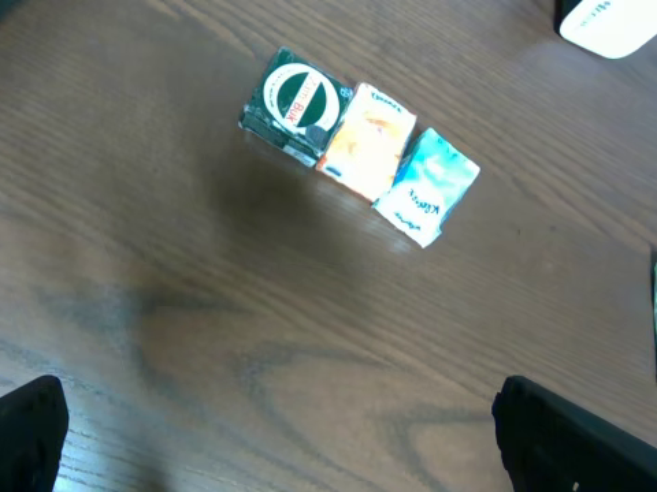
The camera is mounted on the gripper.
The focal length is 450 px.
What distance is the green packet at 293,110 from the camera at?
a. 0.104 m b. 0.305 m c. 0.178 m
b
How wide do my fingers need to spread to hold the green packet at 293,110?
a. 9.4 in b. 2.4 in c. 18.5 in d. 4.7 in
b
